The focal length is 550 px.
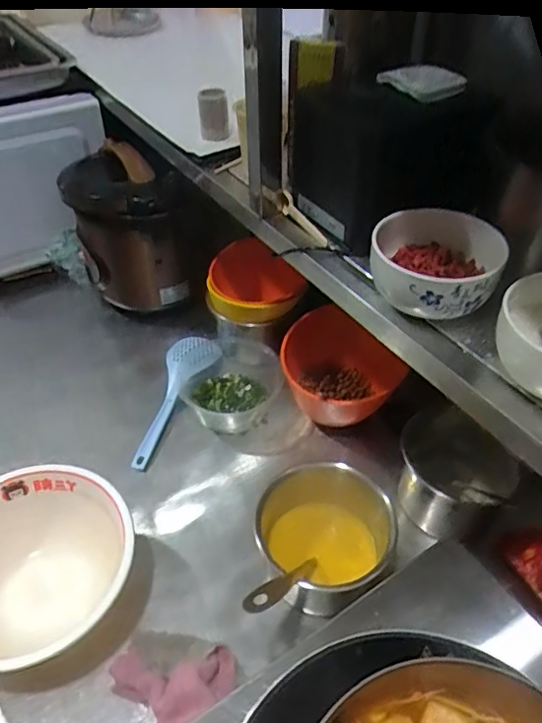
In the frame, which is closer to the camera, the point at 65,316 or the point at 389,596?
the point at 389,596

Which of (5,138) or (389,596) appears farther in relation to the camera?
(5,138)

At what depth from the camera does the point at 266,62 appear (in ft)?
1.523

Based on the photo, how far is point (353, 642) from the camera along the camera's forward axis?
17.36 inches

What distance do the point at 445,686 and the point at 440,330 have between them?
0.864 feet

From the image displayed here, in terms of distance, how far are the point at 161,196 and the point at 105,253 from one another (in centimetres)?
13.5

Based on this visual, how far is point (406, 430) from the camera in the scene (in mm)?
647

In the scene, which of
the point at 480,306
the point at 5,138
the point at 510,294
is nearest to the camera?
the point at 510,294

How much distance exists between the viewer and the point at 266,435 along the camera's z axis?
75.4 cm

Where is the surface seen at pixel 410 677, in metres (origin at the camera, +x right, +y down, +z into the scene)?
(0.097, 0.219, 0.384)

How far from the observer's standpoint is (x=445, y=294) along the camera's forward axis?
0.419 meters

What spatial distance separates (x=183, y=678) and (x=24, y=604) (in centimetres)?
18.5

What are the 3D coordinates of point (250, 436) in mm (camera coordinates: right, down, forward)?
(-27, 102, 750)

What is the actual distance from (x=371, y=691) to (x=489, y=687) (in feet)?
0.285

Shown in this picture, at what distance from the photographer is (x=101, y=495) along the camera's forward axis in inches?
22.64

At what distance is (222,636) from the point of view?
55.9 cm

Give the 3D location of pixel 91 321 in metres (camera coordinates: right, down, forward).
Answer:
(-0.294, -0.065, 0.907)

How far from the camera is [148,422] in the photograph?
72.7 cm

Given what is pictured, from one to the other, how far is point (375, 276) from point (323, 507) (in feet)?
0.876

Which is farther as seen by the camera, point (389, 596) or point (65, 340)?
point (65, 340)

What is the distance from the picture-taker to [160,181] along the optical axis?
0.732 m

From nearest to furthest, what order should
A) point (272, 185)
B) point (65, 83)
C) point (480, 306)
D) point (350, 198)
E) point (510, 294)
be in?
1. point (510, 294)
2. point (480, 306)
3. point (350, 198)
4. point (272, 185)
5. point (65, 83)

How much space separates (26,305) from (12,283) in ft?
0.148
